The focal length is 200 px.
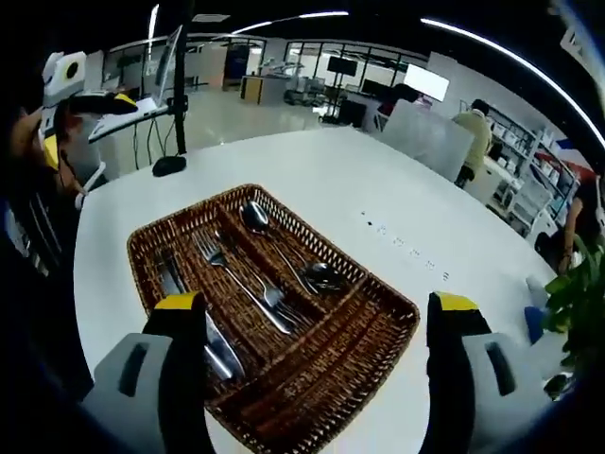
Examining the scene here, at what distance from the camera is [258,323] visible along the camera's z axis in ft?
0.685

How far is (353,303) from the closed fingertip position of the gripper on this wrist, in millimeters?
151

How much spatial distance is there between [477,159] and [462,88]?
11.045ft

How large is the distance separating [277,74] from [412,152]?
5.496 meters

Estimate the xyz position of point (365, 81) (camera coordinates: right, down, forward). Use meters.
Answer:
(1.321, -3.255, 4.166)

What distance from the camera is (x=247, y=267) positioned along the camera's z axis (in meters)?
0.269

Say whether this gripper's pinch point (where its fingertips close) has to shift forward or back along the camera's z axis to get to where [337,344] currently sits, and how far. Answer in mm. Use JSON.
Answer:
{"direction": "forward", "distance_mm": 76}

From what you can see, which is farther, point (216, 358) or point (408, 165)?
point (408, 165)

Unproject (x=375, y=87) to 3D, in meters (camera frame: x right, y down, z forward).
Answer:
(1.550, -3.047, 4.091)

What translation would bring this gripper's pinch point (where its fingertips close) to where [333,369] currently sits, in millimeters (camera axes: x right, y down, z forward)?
(12, 128, 49)

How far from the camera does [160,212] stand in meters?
0.315

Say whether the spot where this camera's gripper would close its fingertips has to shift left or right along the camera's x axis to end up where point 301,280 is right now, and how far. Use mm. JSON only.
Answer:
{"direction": "left", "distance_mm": 28}

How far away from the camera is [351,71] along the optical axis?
11.178 feet

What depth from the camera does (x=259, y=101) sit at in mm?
4476

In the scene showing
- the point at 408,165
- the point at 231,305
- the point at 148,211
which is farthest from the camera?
the point at 408,165

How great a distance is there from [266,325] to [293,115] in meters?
4.689

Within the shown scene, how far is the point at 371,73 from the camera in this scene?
4.544 metres

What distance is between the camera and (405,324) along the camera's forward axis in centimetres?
21.5

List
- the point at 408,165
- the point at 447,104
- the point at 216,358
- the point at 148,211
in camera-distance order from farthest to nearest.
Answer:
the point at 447,104 > the point at 408,165 > the point at 148,211 > the point at 216,358

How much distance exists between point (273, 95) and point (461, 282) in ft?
18.231

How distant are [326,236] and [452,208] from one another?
467 mm

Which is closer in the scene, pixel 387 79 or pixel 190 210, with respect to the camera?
pixel 190 210

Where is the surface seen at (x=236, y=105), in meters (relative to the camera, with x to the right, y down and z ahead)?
(-1.991, -2.761, 4.452)

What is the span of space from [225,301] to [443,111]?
209.21 inches

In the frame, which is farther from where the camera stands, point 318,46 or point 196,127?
point 318,46

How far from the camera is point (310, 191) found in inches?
17.88

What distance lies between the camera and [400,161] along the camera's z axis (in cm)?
74.6
